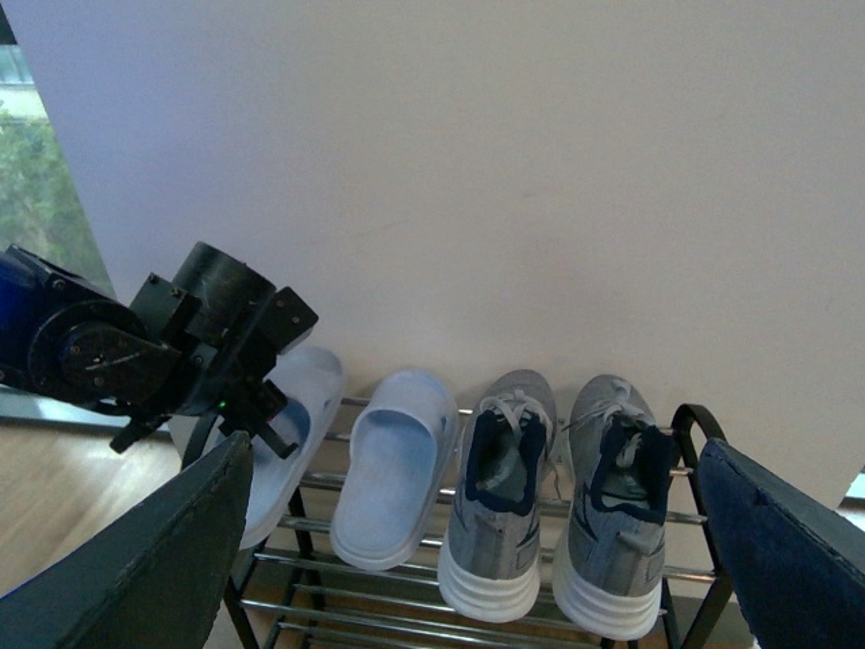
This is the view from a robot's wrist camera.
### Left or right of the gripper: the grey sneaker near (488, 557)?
right

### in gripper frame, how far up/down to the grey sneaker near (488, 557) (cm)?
27.2 down

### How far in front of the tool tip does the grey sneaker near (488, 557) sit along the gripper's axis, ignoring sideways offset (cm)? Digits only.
18.3

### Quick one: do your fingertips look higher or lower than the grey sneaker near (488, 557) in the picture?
higher

